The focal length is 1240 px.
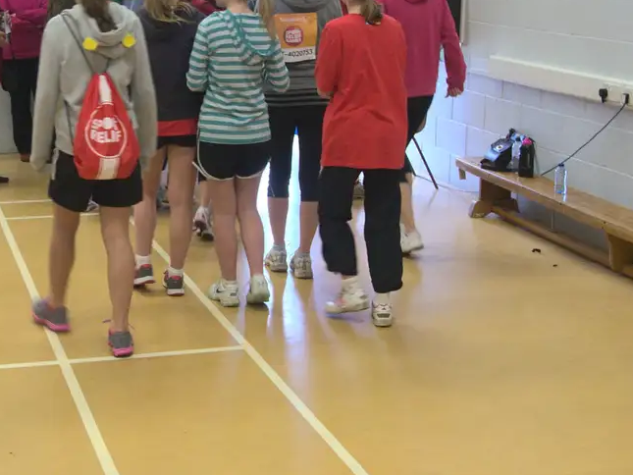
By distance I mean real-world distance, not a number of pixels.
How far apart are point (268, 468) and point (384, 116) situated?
71.6 inches

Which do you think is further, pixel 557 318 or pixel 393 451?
pixel 557 318

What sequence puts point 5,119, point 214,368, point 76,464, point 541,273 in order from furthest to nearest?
point 5,119
point 541,273
point 214,368
point 76,464

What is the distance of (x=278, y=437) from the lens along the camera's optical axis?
13.8 ft

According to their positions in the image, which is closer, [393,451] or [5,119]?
[393,451]

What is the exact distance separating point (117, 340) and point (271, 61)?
135 cm

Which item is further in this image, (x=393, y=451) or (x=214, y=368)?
(x=214, y=368)

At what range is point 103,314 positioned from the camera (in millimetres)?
5550

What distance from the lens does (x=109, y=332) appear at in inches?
202

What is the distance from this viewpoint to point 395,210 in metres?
5.36

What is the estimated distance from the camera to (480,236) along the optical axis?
23.7 feet

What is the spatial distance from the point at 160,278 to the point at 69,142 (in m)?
1.60

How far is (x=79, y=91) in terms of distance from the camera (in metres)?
4.67

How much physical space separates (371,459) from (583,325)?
183 centimetres

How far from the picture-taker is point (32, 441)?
4136mm

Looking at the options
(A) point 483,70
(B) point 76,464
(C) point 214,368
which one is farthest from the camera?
(A) point 483,70

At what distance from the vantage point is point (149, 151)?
4925 mm

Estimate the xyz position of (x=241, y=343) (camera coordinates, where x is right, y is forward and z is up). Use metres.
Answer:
(-0.31, 5.19, -0.44)

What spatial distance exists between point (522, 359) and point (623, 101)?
78.9 inches

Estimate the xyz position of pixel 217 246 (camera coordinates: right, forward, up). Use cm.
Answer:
(-45, 565, -4)

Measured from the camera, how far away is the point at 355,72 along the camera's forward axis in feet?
16.8

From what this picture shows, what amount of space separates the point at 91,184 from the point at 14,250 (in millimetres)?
2066

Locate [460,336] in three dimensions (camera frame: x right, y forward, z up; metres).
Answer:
(0.61, 5.37, -0.42)
